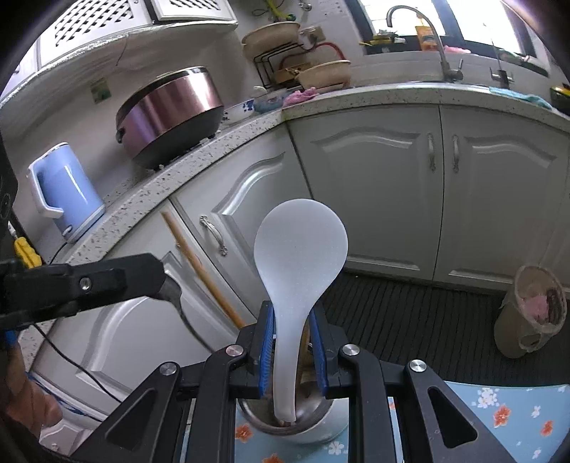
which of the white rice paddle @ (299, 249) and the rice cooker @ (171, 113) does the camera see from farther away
The rice cooker is further away.
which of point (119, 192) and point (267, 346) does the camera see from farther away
Point (119, 192) is further away.
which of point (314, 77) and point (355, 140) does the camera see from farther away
Point (314, 77) is further away.
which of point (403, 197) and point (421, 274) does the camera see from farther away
Point (421, 274) is further away.
